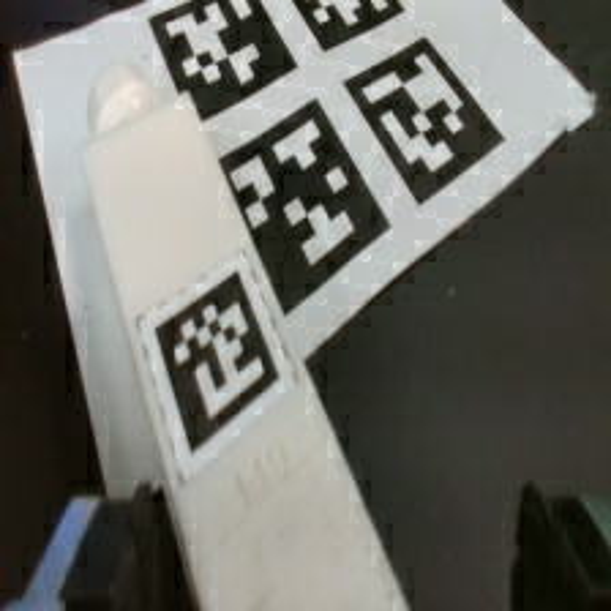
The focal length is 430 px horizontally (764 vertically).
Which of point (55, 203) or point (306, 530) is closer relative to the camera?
point (306, 530)

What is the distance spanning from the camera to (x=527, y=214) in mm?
161

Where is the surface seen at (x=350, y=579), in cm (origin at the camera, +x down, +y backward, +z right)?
(2.7, -7.5, 0.7)

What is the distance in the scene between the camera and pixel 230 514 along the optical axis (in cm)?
7.9

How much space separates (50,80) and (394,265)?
13.9 cm

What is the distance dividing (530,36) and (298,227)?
13.7cm

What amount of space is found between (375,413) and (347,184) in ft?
0.181

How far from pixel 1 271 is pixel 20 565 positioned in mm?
58

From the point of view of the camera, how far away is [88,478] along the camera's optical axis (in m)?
0.111

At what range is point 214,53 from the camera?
184mm

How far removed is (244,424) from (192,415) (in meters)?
0.010

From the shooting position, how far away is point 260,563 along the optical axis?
76mm

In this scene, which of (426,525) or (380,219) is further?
(380,219)

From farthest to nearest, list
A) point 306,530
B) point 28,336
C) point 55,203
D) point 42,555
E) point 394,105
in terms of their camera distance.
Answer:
point 394,105, point 55,203, point 28,336, point 42,555, point 306,530

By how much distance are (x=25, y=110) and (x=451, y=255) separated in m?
0.159

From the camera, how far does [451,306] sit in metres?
0.141

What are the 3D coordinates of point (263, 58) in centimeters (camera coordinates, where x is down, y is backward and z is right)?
(-5.8, -18.5, -2.0)

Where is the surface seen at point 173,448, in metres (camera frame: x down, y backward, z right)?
(0.016, -0.083, -0.026)

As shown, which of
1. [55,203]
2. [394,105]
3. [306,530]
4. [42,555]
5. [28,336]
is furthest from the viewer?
[394,105]

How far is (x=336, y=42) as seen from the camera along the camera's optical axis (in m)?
0.193

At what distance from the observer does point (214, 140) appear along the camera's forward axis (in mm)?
163

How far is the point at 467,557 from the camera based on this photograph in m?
0.110

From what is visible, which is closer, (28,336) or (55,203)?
(28,336)
